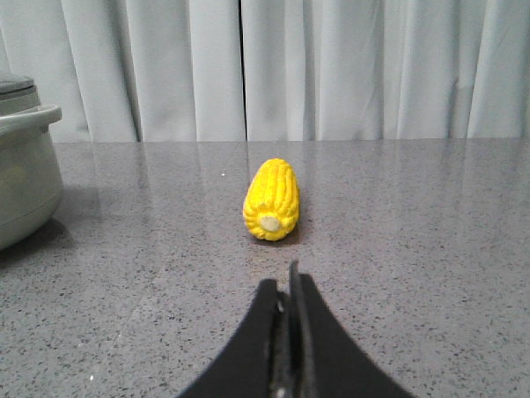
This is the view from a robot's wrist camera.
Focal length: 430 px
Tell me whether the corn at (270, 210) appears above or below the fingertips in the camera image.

Above

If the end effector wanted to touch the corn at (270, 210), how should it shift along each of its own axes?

12 mm left / 77 mm down / 250 mm forward

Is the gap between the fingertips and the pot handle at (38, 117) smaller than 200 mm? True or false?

False

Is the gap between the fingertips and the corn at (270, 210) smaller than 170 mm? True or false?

False

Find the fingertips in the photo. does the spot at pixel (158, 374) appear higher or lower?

Lower

